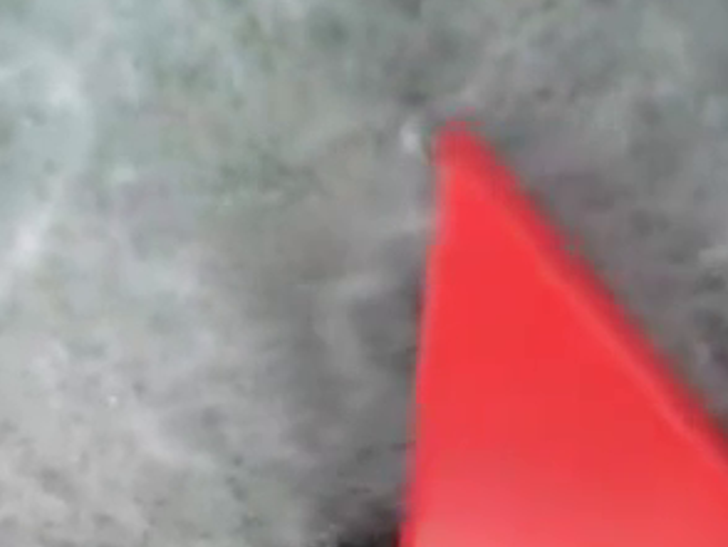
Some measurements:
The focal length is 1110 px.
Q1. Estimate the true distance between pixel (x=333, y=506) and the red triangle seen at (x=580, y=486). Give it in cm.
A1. 2.7

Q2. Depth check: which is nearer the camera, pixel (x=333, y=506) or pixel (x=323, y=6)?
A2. pixel (x=323, y=6)

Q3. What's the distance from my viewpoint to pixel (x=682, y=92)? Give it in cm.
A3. 9.0

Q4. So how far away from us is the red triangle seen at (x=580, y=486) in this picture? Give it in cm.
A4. 9.9

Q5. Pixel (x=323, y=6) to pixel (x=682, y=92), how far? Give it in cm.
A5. 3.0

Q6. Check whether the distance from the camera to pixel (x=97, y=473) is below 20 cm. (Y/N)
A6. Y.

